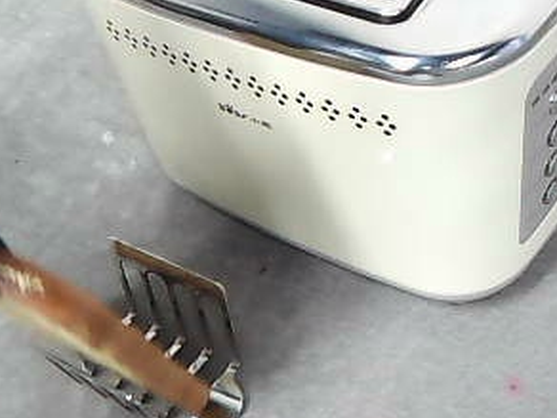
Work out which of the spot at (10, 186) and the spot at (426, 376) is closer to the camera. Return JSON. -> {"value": "spot at (426, 376)"}
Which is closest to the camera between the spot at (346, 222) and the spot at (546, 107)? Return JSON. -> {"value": "spot at (546, 107)"}
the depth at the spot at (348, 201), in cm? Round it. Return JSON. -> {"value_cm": 43}
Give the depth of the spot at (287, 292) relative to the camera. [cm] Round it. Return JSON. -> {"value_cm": 50}
